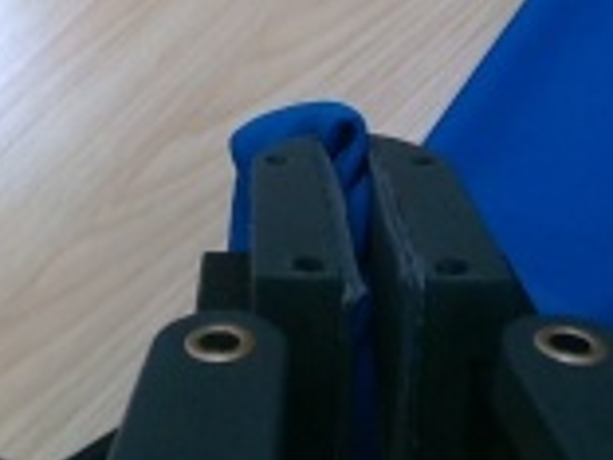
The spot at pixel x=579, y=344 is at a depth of 7.5 centimetres.
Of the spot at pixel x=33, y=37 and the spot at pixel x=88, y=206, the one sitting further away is the spot at pixel x=33, y=37.
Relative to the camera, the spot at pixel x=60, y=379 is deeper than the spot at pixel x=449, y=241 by 10.1 centimetres.
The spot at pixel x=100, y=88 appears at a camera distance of 23.0 centimetres.
